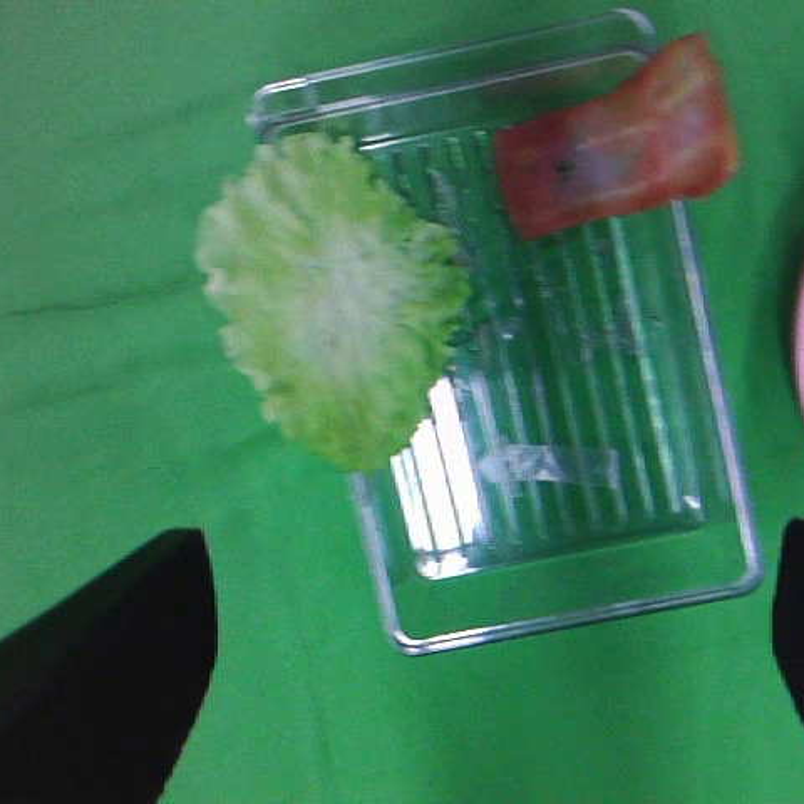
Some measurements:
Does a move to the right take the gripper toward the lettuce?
no
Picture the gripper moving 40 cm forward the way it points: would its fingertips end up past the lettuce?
yes
